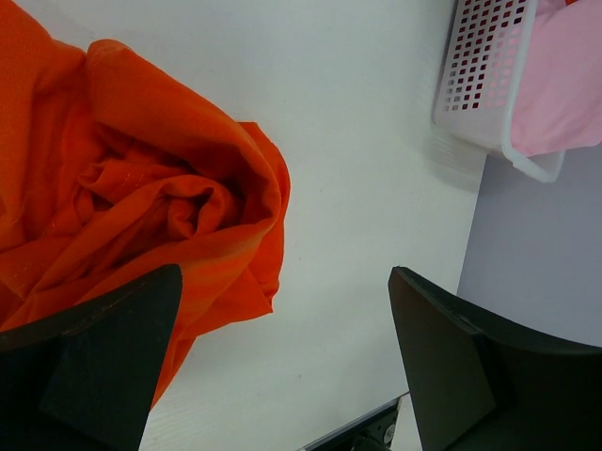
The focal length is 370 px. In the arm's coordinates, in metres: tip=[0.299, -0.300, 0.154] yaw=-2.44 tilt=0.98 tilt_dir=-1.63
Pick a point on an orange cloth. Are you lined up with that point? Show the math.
Orange cloth: pixel (128, 178)
Going straight down, the gripper lands at: (221, 251)
Offset right in the picture ≈ -0.024 m
Offset up in the picture ≈ 0.035 m
Picture right, in the arm's axes = (cos(yaw), sin(yaw)) = (cos(-2.44), sin(-2.44)) = (-0.764, -0.645)
Picture up, in the arm's axes = (-sin(yaw), cos(yaw)) = (0.645, -0.764)
Move = offset right × picture right + offset up × picture up = -0.024 × (-0.764, -0.645) + 0.035 × (0.645, -0.764) = (0.041, -0.011) m
Target = tip + move = (0.299, -0.300) + (0.041, -0.011) = (0.340, -0.311) m
Distance to move = √(0.041² + (-0.011)²) = 0.042 m
Lined up (within 0.02 m)? 0.042 ≥ 0.02, so no
